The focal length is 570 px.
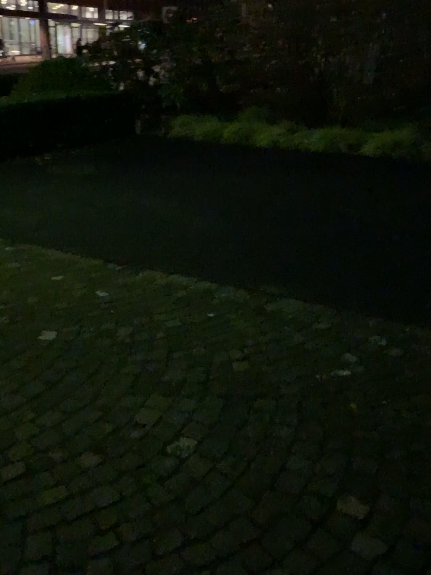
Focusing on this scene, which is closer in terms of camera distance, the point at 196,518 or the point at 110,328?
the point at 196,518

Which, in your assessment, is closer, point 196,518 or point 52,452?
point 196,518

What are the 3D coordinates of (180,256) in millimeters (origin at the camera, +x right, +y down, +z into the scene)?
(-251, -220, 4080)

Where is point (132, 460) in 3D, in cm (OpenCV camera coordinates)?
(-30, 61, 205)

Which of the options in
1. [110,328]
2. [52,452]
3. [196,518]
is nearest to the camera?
[196,518]

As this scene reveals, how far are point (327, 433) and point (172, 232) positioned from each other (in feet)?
8.88

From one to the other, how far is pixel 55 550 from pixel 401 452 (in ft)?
4.10

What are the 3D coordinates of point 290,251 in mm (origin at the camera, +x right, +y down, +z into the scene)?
(558, -270, 4261)

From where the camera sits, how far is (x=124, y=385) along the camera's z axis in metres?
2.50

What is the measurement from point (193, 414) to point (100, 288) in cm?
141

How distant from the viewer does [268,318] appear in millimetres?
3175

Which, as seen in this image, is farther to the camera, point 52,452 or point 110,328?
point 110,328

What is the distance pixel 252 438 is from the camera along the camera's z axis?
217cm

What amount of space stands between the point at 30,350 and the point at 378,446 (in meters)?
1.64

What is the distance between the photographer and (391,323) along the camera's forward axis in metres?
3.17

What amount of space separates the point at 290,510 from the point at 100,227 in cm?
329

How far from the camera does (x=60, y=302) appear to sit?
10.7 feet

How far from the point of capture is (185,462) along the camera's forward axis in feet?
6.69

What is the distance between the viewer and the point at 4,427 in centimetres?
220

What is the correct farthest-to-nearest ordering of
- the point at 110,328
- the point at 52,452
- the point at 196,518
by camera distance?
the point at 110,328 → the point at 52,452 → the point at 196,518

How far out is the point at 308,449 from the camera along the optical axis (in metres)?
2.12

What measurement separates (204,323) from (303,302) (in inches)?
26.8

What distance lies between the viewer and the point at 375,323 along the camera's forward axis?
10.4ft
